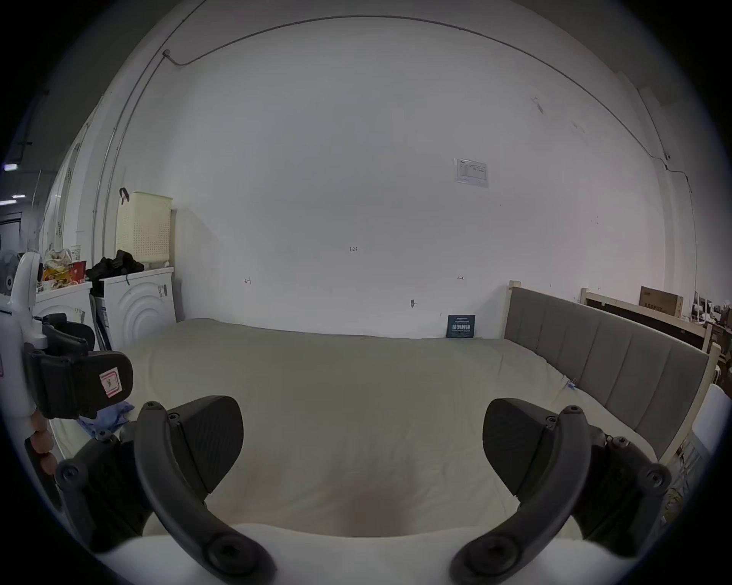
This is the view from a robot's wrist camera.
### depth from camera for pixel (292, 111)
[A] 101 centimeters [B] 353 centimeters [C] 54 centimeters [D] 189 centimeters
A

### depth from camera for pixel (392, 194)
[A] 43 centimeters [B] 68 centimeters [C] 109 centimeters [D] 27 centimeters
C

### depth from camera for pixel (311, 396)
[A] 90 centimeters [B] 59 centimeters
B

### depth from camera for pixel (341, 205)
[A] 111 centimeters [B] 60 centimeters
A

